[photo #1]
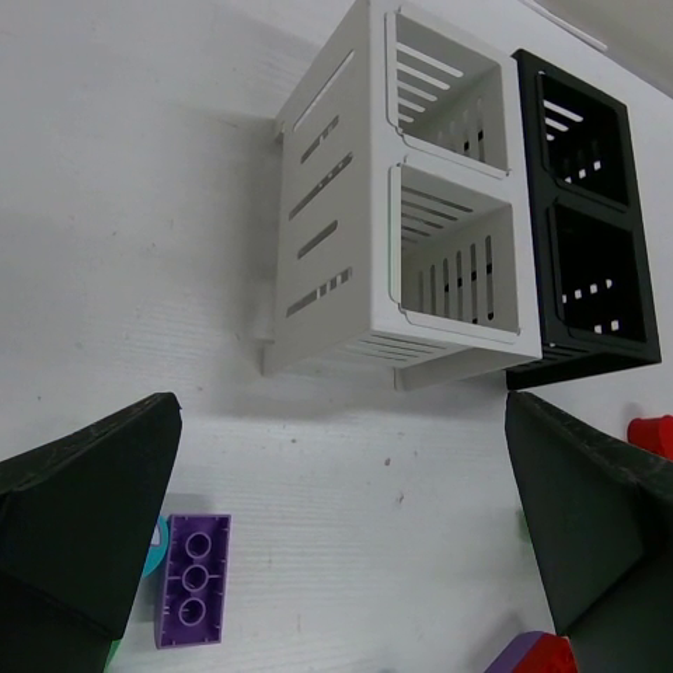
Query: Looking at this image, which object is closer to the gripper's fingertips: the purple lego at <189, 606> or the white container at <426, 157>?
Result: white container
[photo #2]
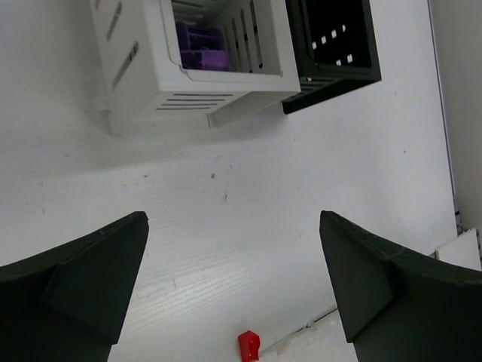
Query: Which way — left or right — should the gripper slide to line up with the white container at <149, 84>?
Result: left
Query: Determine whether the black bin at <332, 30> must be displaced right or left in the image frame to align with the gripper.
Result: left
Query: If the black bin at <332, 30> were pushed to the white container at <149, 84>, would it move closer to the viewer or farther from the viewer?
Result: closer
